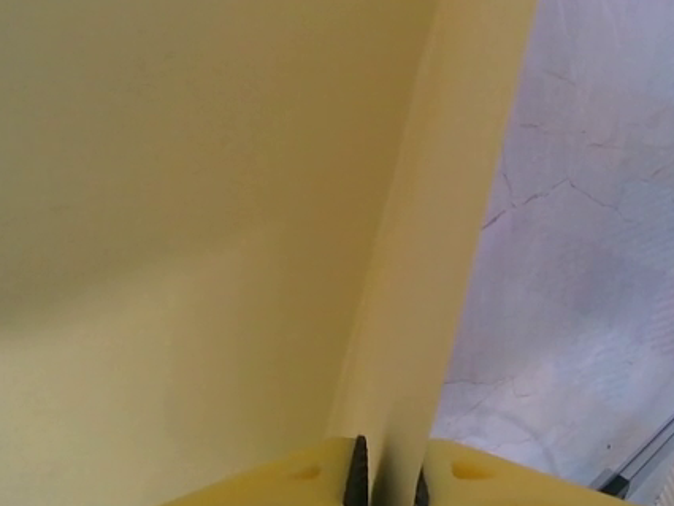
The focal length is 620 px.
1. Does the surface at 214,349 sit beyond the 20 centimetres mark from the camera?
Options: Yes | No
No
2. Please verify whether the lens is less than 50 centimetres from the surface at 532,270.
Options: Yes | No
Yes
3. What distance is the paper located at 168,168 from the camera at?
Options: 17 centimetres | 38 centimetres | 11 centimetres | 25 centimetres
11 centimetres
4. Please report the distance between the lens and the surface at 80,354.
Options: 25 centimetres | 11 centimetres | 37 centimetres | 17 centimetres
11 centimetres
